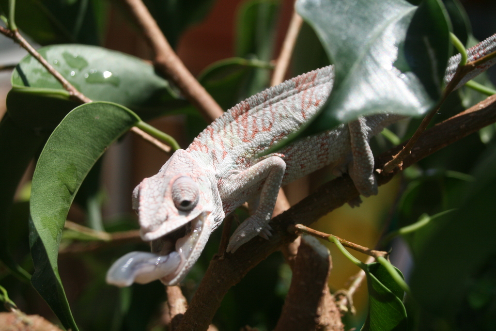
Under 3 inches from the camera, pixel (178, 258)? No.
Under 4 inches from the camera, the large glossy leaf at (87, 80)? No.
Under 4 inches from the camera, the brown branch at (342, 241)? No.
